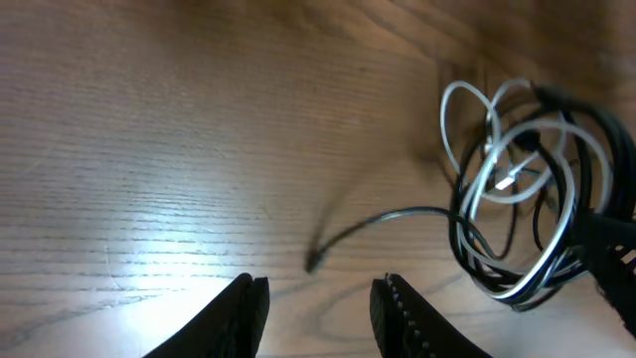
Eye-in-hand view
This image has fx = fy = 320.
Operator: From where this photo was taken, how far away is point (590, 28) (centimetres)? Roughly is fine. Tell me briefly.
Robot: Around 31 centimeters.
Operator: Find the depth of point (152, 266). Answer in centimetres. Roughly is fine. Tell me briefly.
Robot: About 20 centimeters.
Operator: What's the range from the camera to point (237, 125) (centimetres)? Roughly is fine. Answer in a sentence.
Robot: It's 20 centimeters away.
Operator: Of point (72, 170) and point (534, 179), which lies nearer to the camera? Tell me briefly.
Robot: Should be point (72, 170).
Operator: How far back from the lens is point (110, 213) (centimetres)? Roughly is fine. Tell me briefly.
Robot: Somewhere near 19 centimeters.
Operator: How far back from the lens is point (163, 180) (centimetres)? Roughly is fine. Tell me briefly.
Robot: Close to 19 centimeters.
